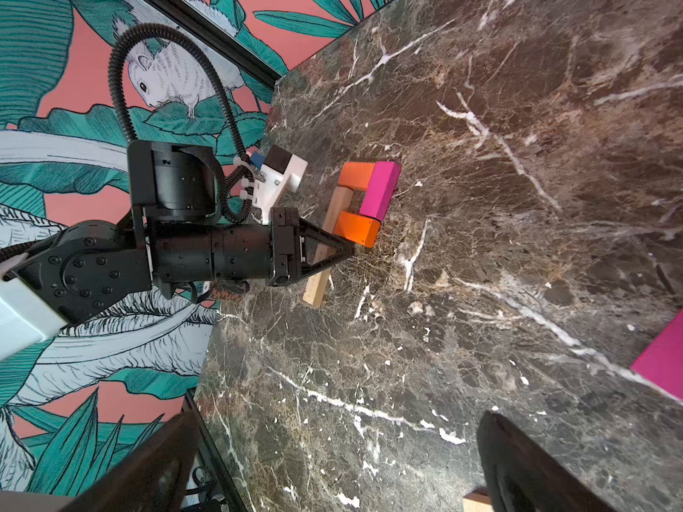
**Question:** Give me the depth of the spot at pixel 124,188. (Unit: millimetres) Leave out the unit.
**Answer:** 548

**Question:** Estimate the distance between the camera and the spot at pixel 512,32. (Unit: millimetres) Leave out the unit.
**Answer:** 269

**Question:** The spot at pixel 558,490: less than 40 mm from camera? Write 1 for yes and 0 for no.
**Answer:** 0

**Question:** I want to know how far the spot at pixel 354,206 is from the camera. (Unit: millimetres) Leave out the unit.
**Answer:** 375

